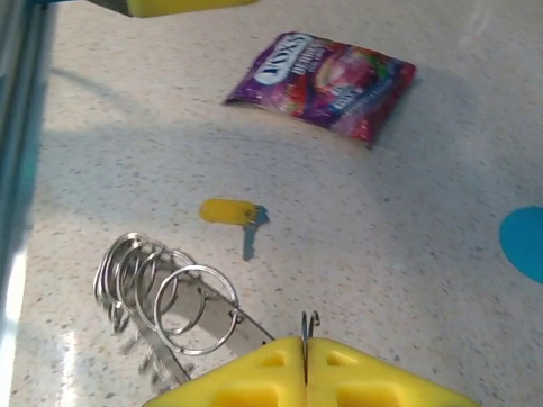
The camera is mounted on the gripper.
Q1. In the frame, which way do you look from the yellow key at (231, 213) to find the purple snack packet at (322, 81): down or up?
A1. Up.

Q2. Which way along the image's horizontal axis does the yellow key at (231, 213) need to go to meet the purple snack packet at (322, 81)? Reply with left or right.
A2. Right.

